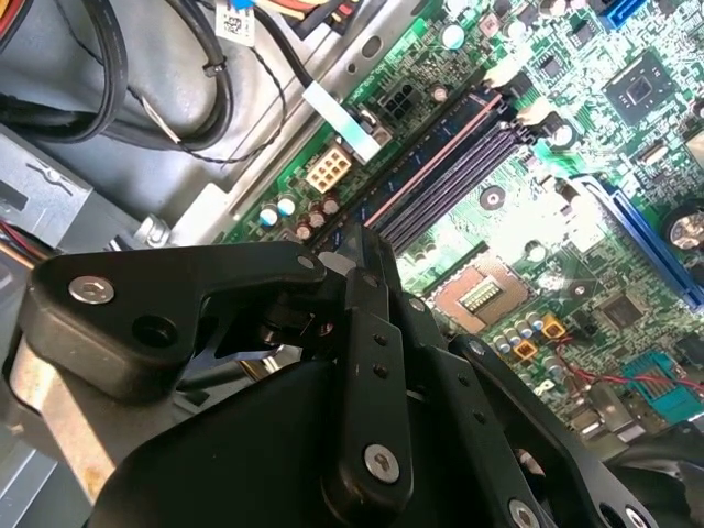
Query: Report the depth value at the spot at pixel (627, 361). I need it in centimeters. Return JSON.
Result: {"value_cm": 25.2}
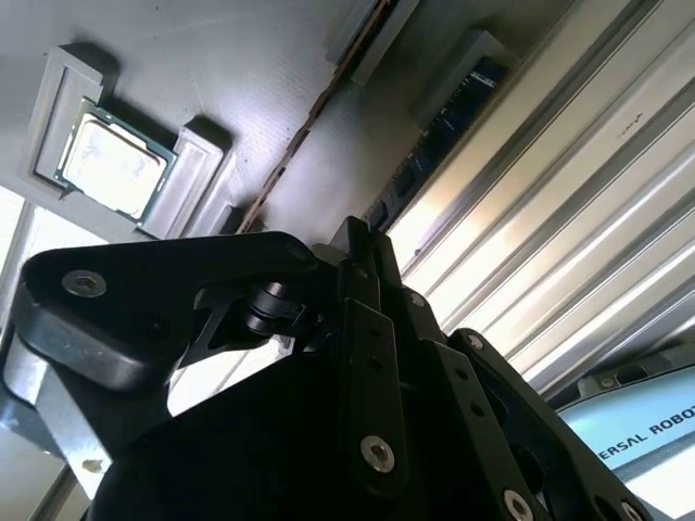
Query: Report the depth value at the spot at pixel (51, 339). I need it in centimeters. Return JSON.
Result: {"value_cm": 6.7}
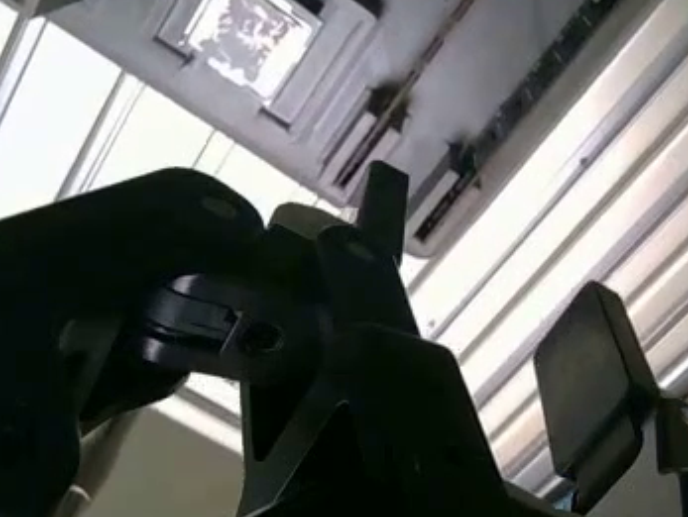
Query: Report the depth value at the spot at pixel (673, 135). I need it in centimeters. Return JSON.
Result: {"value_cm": 29.1}
